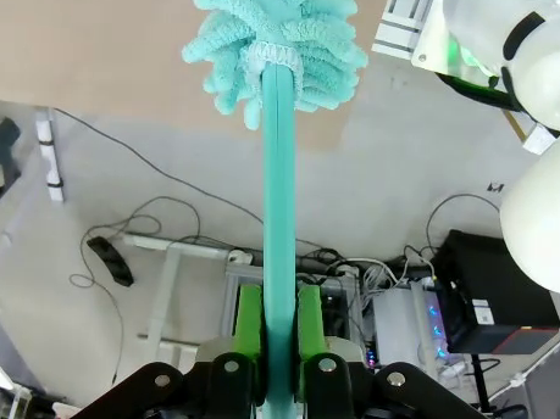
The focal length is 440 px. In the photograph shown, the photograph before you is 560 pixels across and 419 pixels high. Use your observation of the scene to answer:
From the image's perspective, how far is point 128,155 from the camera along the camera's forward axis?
1650mm

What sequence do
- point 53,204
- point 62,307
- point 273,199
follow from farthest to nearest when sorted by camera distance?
1. point 62,307
2. point 53,204
3. point 273,199

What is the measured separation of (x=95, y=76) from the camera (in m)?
0.451

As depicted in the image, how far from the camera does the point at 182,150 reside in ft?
5.329

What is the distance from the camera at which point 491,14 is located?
16.07 inches

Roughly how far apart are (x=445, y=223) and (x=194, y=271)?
3.800 ft

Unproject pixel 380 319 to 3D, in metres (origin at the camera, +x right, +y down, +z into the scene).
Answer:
(0.447, 0.496, 1.914)

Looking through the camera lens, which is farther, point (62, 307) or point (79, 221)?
point (62, 307)

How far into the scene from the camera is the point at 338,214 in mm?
1786

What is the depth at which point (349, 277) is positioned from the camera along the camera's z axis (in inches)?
75.46

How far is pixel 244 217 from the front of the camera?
1848 millimetres

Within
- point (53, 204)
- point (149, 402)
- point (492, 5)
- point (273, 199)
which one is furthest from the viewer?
point (53, 204)

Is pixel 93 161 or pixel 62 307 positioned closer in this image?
pixel 93 161

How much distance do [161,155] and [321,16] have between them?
1585 mm

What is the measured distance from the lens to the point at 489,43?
41.2 cm

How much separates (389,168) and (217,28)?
1547 millimetres

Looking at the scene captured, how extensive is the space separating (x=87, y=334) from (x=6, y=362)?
4.838ft

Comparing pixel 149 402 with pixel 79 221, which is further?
pixel 79 221

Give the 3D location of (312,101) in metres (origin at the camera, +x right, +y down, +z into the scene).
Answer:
(0.012, -0.038, 0.155)

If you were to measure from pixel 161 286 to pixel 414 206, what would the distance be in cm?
109.8

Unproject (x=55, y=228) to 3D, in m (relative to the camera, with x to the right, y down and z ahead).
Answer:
(-1.094, 0.102, 1.977)

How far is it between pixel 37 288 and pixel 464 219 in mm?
2371

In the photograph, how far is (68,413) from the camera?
1314 mm
